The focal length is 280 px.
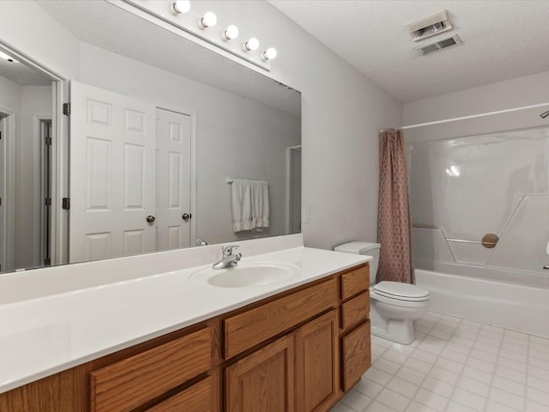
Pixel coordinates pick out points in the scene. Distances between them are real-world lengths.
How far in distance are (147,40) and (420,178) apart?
3316mm

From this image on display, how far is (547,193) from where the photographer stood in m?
2.77

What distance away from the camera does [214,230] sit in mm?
1505

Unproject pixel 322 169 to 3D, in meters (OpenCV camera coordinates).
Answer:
(0.39, -0.29, 2.29)

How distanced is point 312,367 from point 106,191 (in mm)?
1138

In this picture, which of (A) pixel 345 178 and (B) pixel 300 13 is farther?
(A) pixel 345 178

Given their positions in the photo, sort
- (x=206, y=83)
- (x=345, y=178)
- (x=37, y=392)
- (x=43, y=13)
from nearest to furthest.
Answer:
(x=37, y=392)
(x=43, y=13)
(x=206, y=83)
(x=345, y=178)

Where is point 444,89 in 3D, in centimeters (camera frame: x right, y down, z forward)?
(193, -133, 329)

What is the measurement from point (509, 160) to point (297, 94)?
8.09 ft

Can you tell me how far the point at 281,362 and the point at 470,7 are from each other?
2437mm

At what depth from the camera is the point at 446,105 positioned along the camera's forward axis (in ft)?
11.3

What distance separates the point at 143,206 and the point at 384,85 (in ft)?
9.59

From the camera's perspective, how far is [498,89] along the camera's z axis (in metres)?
3.14

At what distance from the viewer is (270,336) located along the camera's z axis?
3.42 feet

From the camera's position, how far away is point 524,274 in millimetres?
2871

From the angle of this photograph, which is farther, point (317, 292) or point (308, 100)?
point (308, 100)

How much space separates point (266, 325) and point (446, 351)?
5.80 ft

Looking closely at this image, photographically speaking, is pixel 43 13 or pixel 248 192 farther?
pixel 248 192

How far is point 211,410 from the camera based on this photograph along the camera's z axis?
849 mm

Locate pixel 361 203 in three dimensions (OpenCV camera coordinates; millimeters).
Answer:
(842, -27, 2781)

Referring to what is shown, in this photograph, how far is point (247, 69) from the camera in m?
1.68

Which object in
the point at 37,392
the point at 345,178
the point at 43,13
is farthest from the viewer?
the point at 345,178

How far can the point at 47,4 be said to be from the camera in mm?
971
